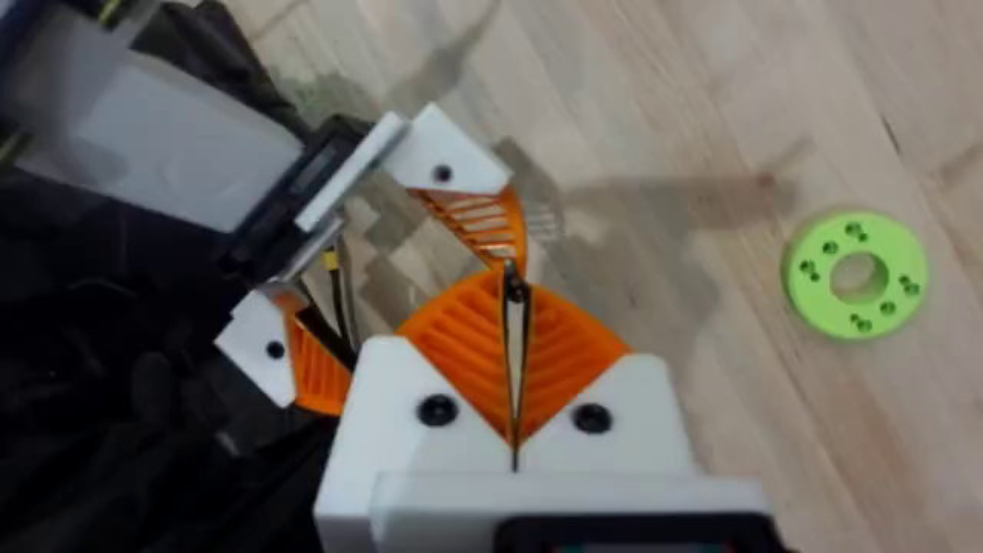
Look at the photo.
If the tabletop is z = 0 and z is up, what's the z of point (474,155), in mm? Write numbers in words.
one hundred seventy-eight millimetres

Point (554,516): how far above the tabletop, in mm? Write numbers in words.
three hundred sixty-four millimetres

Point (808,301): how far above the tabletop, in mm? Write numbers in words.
nineteen millimetres

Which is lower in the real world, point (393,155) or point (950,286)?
point (950,286)

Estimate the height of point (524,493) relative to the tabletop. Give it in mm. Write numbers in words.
three hundred sixty-one millimetres

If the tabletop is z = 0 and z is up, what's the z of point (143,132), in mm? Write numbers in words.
two hundred fifty-three millimetres

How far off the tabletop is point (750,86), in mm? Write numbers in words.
zero millimetres

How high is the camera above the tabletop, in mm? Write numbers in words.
four hundred forty millimetres

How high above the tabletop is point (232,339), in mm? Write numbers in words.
one hundred eighty-six millimetres

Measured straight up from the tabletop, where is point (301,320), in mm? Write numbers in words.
one hundred seventy-four millimetres

